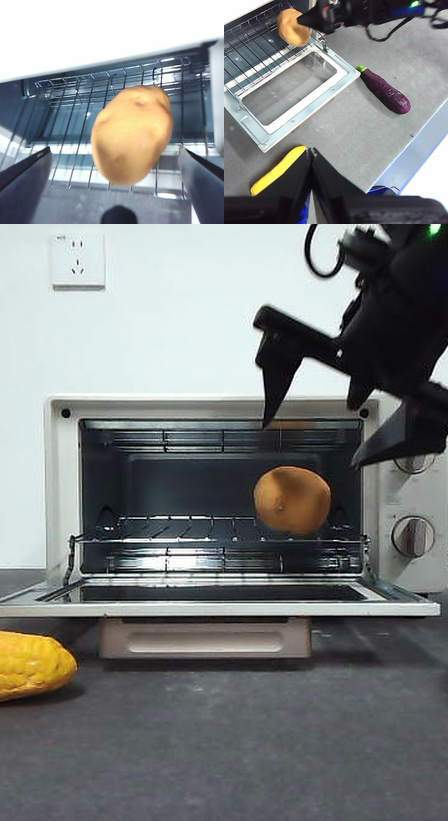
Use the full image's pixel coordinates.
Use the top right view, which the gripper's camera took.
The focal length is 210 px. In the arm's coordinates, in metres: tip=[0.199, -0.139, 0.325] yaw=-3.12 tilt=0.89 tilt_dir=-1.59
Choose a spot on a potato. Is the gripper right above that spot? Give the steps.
Potato: pixel (293, 26)
Going straight down, the gripper lands at: (304, 215)
Offset right in the picture ≈ -0.030 m
Offset up in the picture ≈ 0.340 m
Picture right, in the arm's axes = (cos(yaw), sin(yaw)) = (cos(-3.12), sin(-3.12)) = (-1.000, -0.022)
Picture up, in the arm's axes = (-sin(yaw), cos(yaw)) = (0.022, -1.000)
Move = offset right × picture right + offset up × picture up = -0.030 × (-1.000, -0.022) + 0.340 × (0.022, -1.000) = (0.037, -0.339) m
Goal = tip + move = (0.199, -0.139) + (0.037, -0.339) = (0.236, -0.478) m
Length of the move = √(0.037² + (-0.339)²) = 0.341 m
Lined up (within 0.02 m)? 0.341 ≥ 0.02, so no
